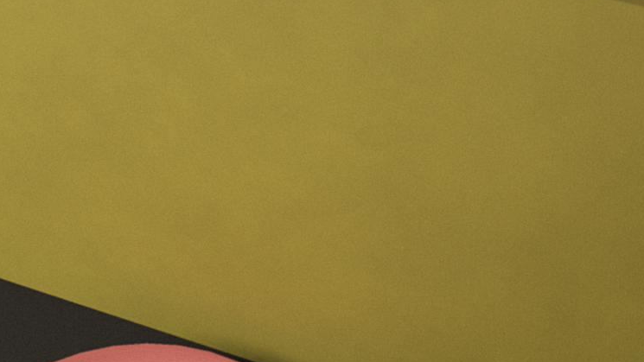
### Depth of point column 571, row 279 from the viewer? Answer in inches. Answer in JSON.
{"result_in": 13.0}

### Measure point column 58, row 184 to point column 98, row 263, straight line. Answer in inches. Answer in JSON.
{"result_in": 1.8}

### Give me the depth of point column 98, row 263. Answer in inches. Answer in JSON.
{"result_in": 16.3}

### Distance from camera to point column 534, row 303: does it exceed 30 inches? Answer in JSON.
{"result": false}

### Estimate the camera's range to point column 58, row 184. Answer in inches. Answer in JSON.
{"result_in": 15.3}

### What's the distance to point column 192, row 191 from the camera position? Answer in inches. Answer in JSON.
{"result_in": 14.4}

### What distance is point column 617, row 222 from the camera at? Answer in inches. Answer in JSON.
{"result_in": 12.1}

### What's the depth of point column 53, row 250 in this frame? Answer in inches. Answer in JSON.
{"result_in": 16.5}

